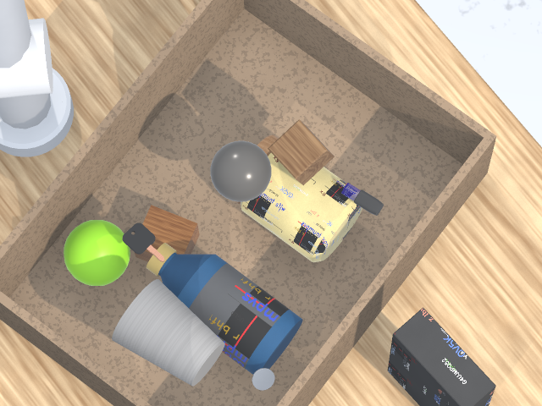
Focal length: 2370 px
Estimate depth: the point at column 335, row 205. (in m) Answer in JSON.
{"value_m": 2.21}
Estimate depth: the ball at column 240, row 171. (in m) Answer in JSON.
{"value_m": 2.17}
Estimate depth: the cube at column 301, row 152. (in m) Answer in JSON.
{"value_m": 2.18}
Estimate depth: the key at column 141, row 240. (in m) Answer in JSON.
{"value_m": 2.21}
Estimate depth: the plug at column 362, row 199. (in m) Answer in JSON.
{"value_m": 2.21}
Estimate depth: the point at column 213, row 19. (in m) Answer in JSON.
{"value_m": 2.28}
